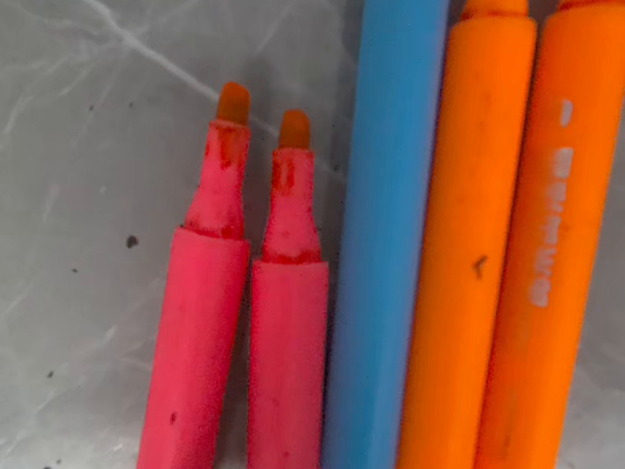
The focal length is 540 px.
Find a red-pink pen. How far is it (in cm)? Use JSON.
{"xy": [282, 407], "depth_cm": 10.2}
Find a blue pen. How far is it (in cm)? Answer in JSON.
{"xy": [389, 243], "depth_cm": 9.9}
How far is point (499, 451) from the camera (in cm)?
10.5
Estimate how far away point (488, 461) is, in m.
0.107
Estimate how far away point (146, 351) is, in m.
0.115
